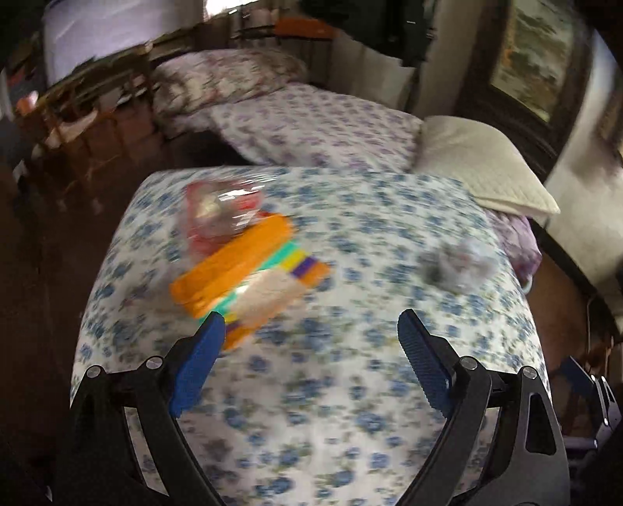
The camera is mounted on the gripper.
Q: Let me know whether the crumpled white tissue is farther from the camera than 40 cm. (yes/no)
A: No
Q: depth from camera for the surface at <251, 363>
A: Approximately 15.3 cm
Q: Depth reading at the surface at <289, 364>?
A: Approximately 15.6 cm
